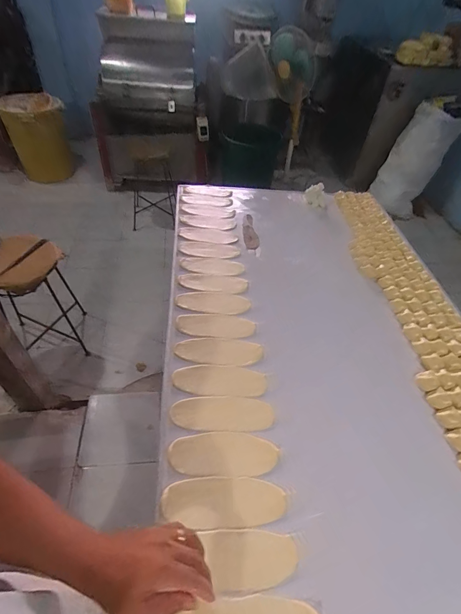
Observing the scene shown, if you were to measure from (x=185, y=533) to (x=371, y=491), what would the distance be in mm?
381

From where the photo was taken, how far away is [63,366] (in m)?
1.68

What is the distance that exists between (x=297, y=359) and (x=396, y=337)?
0.27 meters

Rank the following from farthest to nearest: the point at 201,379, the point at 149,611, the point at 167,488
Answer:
the point at 201,379 → the point at 167,488 → the point at 149,611

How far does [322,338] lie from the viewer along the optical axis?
2.525ft

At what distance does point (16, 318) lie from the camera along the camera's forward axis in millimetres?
1646

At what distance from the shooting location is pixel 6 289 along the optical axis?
1207mm

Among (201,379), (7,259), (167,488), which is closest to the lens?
(167,488)

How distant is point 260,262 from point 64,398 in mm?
1088

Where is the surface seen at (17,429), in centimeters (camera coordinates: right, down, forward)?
(-83.2, 48.0, 129.1)

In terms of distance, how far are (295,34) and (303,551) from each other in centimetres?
271.8

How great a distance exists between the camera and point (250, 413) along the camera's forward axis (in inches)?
25.43

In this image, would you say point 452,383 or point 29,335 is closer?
point 452,383

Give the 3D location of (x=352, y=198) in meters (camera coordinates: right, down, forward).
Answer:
(0.480, -0.427, 1.300)

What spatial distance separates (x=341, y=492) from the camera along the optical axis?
60.5cm

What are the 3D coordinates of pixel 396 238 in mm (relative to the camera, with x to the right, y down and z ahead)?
(558, -230, 1109)

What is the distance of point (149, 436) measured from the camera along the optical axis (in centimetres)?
135.7

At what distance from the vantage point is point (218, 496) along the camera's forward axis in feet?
1.77

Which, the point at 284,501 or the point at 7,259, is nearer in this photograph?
the point at 284,501

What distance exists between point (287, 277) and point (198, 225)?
36.3 cm

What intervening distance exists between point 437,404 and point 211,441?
1.572 ft

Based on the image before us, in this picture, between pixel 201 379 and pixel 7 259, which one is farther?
pixel 7 259

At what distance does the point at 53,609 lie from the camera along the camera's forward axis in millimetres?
363
